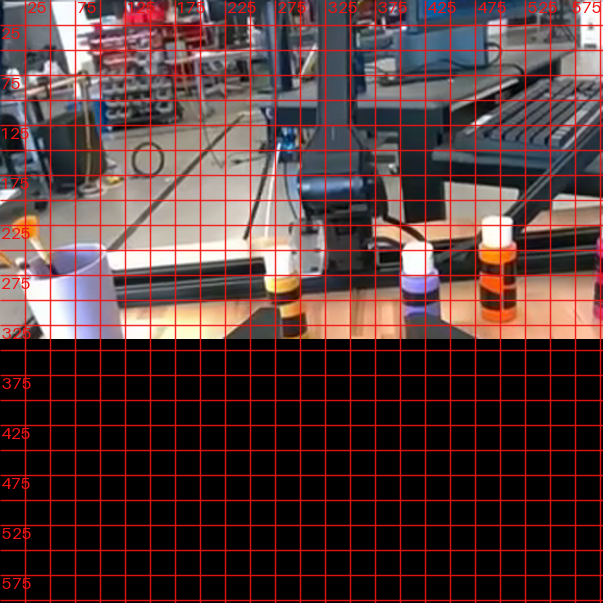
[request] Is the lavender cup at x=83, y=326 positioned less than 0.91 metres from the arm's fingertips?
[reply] yes
